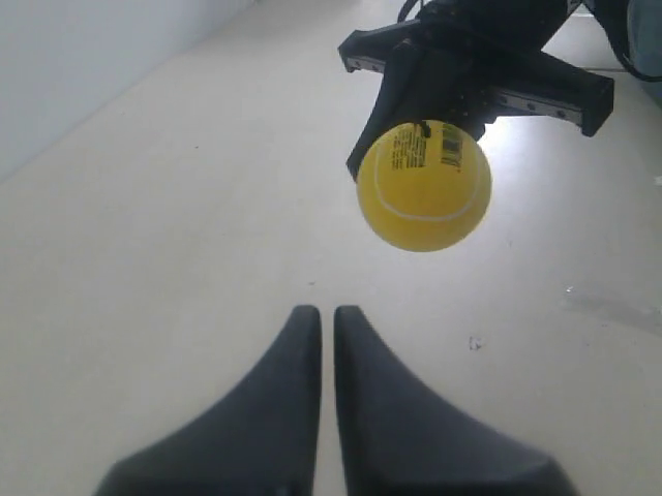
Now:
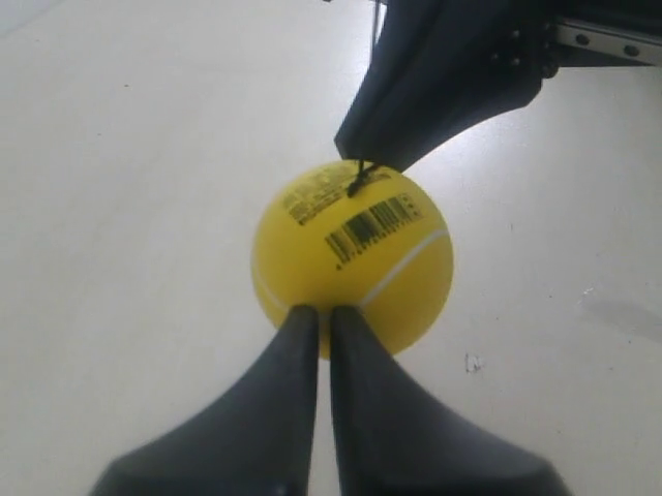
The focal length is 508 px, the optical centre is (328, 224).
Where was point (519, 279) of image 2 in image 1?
[514, 281]
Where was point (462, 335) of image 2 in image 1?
[467, 323]
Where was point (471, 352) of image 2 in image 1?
[473, 336]
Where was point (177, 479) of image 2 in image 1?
on the gripper
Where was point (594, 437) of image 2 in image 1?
[570, 392]
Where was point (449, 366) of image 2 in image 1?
[456, 346]
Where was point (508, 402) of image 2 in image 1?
[502, 370]
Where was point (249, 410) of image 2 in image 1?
on the gripper
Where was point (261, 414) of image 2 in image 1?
on the gripper
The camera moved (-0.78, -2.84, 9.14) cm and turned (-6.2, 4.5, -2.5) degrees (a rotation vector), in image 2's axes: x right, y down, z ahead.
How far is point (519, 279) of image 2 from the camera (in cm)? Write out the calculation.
Same point in image 1: (514, 281)
Lens distortion: small
Without the rotation = (514, 281) rotated by (6.2, -4.5, 2.5) degrees = (467, 232)
Parallax in x = 467 - 519 = -52 px
Pixels from centre = 467 - 328 = 139 px
Depth = (focal length × move right - pixels from centre × move ahead) / parallax = (508 × (-0.78) - 139 × 9.14) / (-52) = (-396.24 - 1270.46) / (-52) = -1666.7 / (-52) = 32.1 cm
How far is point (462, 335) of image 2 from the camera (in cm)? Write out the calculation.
Same point in image 1: (467, 323)
Lens distortion: small
Without the rotation = (467, 323) rotated by (6.2, -4.5, 2.5) degrees = (420, 271)
Parallax in y = 271 - 335 = -64 px
Pixels from centre = 271 - 224 = 47 px
Depth = (focal length × move down - pixels from centre × move ahead) / parallax = (508 × (-2.84) - 47 × 9.14) / (-64) = (-1442.72 - 429.58) / (-64) = -1872.3 / (-64) = 29.3 cm
